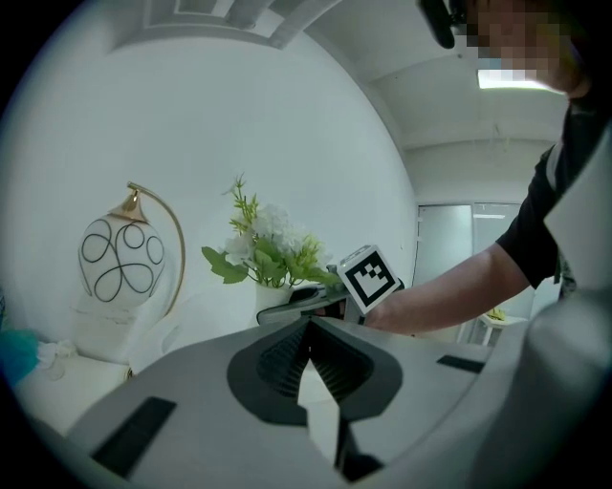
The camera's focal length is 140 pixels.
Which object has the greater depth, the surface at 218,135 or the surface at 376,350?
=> surface at 218,135
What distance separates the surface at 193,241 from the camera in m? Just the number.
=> 0.275
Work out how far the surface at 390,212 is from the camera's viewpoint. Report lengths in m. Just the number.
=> 1.111
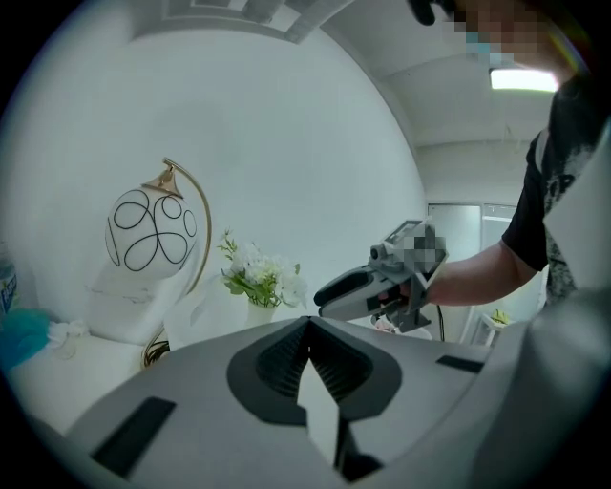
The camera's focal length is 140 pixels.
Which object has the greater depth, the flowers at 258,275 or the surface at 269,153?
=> surface at 269,153
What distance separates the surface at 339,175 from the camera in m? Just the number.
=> 0.555
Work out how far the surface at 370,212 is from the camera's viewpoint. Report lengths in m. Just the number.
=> 0.743
